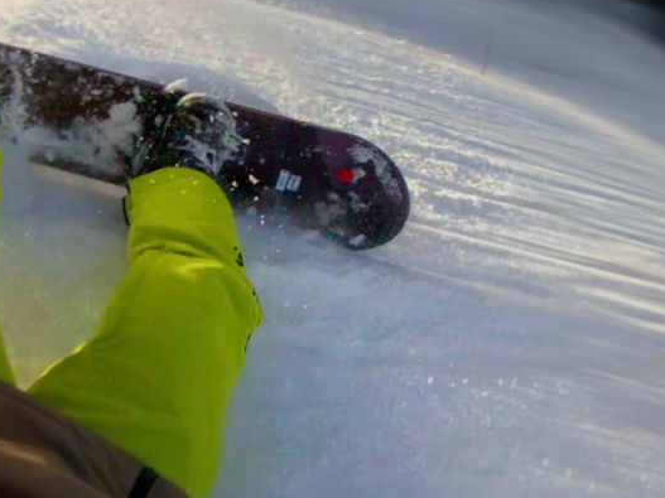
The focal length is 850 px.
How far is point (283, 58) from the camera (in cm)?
175.5
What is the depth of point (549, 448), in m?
1.480
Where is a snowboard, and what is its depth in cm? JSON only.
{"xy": [30, 101], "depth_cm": 162.6}
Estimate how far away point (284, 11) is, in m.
1.780
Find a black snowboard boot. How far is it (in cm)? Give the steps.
Location: (189, 136)
Opposite edges: (133, 156), (235, 121)
Size in the image = √((235 - 133)² + (156 - 121)²) = 108 px
Physical size ≈ 20.4 cm
Depth = focal length · physical size / size in the image = 850 · 20.4 / 108 = 160.6 cm
